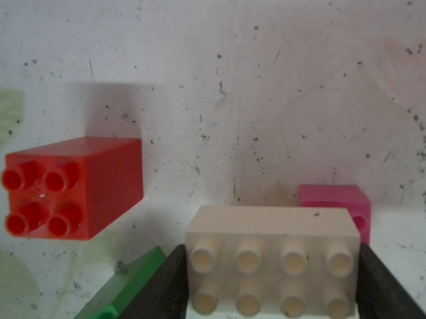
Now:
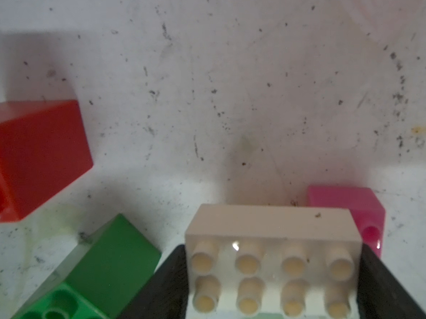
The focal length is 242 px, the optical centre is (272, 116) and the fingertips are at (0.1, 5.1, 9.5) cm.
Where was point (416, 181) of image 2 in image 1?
out of view
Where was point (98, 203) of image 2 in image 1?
[141, 233]
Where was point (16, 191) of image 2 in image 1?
[91, 212]
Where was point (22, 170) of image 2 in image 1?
[95, 195]
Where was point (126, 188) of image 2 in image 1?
[167, 222]
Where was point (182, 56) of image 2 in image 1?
[232, 108]
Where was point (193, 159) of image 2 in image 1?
[231, 199]
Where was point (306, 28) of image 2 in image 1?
[338, 91]
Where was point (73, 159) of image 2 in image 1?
[131, 190]
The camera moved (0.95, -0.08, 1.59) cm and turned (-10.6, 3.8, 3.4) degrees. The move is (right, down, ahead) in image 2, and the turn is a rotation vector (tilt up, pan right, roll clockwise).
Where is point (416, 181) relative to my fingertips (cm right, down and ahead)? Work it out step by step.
In image 1: out of view, so can't triangulate
Depth ~ 12.7 cm
Right of the camera ~ 7.5 cm
Down from the camera ~ 3.1 cm
From the fingertips = (right, down, depth) - fingertips = (7.5, 3.1, 12.7) - (0.1, 5.1, 9.5) = (7.4, -2.0, 3.2) cm
Between the fingers? no
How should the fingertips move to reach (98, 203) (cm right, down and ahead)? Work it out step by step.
In image 1: (141, 233)
Lens distortion: small
Corrected for the turn = (141, 233) rotated by (10.6, -3.8, -3.4) degrees = (136, 192)
Shift in x = 136 - 98 = 38 px
Pixels from centre = 136 - 272 = -136 px
Depth = (focal length * move right - pixels from centre * move ahead) / shift = (242 * 0.95 - (-136) * 1.59) / 38 = (229.9 - (-216.24)) / 38 = 446.14 / 38 = 11.7 cm
Right of the camera ~ -8.4 cm
Down from the camera ~ 3.9 cm
From the fingertips = (right, down, depth) - fingertips = (-8.4, 3.9, 11.7) - (0.1, 5.1, 9.5) = (-8.5, -1.2, 2.2) cm
Between the fingers? no
